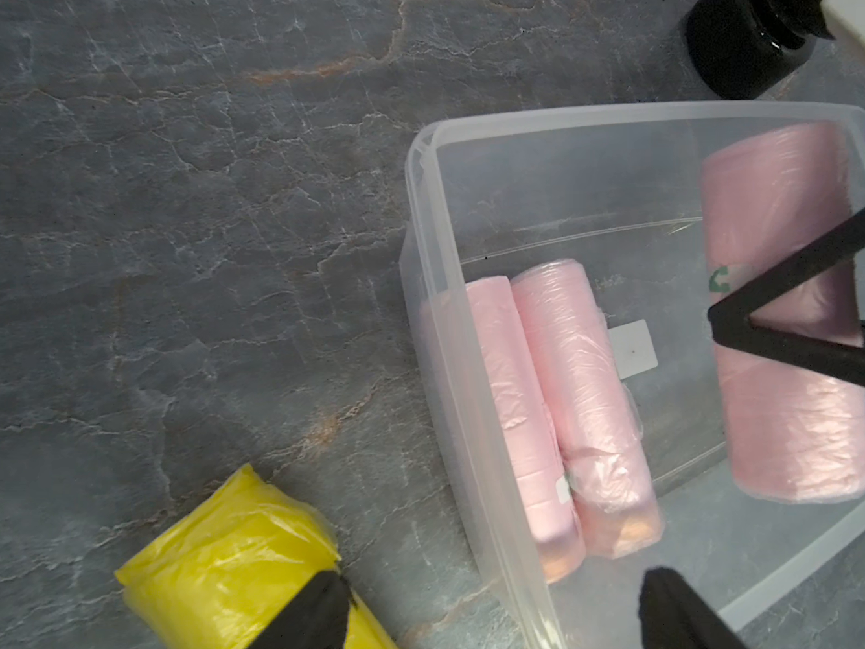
the white sticker at x=631, y=336 less than 50 centimetres from the end effector fingertips
(Y/N)
Y

